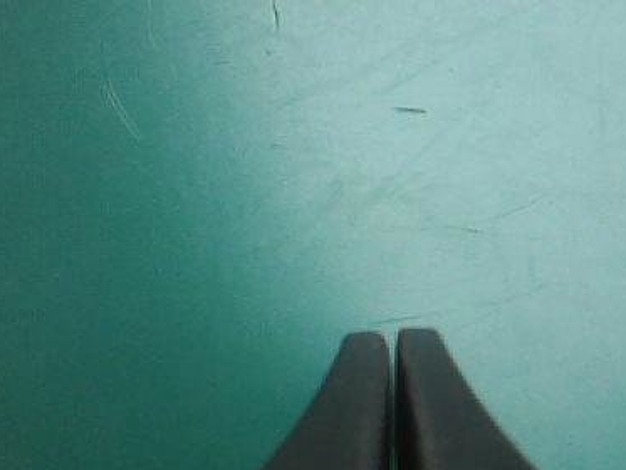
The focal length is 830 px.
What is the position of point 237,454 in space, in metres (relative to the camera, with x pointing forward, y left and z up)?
(0.224, 0.019, -0.057)

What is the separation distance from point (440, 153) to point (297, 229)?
0.149 ft

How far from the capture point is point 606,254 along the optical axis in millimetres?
231

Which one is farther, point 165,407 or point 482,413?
point 165,407

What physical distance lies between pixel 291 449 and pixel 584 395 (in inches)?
6.41

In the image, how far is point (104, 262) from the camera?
22.5 cm

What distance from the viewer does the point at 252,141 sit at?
229 mm

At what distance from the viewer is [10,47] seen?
227mm

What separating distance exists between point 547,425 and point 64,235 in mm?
139

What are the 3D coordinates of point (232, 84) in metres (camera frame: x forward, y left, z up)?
(0.230, 0.022, 0.042)

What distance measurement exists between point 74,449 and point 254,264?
0.209 feet

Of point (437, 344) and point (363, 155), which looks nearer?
point (437, 344)

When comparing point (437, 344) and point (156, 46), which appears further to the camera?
point (156, 46)

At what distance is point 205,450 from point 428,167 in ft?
0.314

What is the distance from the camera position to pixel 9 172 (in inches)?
8.87

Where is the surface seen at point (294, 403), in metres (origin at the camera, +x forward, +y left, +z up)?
(0.226, 0.005, -0.045)

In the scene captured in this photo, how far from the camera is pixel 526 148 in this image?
0.232 meters

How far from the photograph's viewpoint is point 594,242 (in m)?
0.231

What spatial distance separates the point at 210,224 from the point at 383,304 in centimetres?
5.2

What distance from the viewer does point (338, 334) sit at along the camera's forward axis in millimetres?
227

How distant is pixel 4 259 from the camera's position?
224 mm
